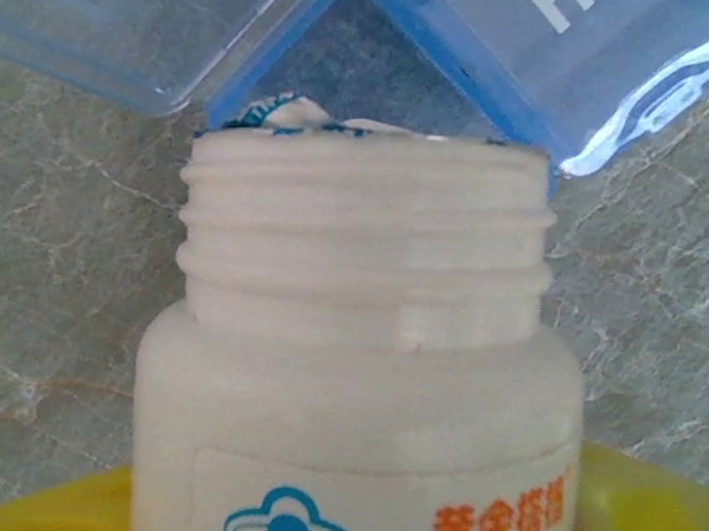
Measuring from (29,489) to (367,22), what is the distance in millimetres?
119

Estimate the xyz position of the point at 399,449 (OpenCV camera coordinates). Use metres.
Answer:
(0.003, 0.014, 0.053)

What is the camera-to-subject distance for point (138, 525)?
64 millimetres

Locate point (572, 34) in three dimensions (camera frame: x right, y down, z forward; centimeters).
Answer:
(2.4, -2.6, 7.2)

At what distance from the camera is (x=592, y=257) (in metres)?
0.115

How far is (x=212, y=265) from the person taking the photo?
2.35 inches

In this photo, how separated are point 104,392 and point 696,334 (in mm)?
111

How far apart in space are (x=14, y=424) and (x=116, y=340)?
3.0cm

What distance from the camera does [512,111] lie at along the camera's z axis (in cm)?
7.9

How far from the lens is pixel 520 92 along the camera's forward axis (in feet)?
0.252

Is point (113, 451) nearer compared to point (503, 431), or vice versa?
point (503, 431)

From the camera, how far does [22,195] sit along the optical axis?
102 mm

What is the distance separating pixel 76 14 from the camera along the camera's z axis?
88 millimetres

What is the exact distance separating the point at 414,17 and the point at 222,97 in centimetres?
3.3

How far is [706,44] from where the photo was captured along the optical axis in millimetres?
74

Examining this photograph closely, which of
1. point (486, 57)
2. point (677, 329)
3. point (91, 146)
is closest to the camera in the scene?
point (486, 57)

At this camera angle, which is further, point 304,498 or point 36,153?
point 36,153

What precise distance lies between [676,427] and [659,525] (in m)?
0.075

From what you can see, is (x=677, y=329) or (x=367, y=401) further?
(x=677, y=329)

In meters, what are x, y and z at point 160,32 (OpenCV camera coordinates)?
(-0.028, -0.033, 0.090)

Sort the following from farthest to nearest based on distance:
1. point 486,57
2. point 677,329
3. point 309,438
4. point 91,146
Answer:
point 677,329
point 91,146
point 486,57
point 309,438

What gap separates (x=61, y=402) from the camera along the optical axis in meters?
0.125

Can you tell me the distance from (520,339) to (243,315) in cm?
2.5
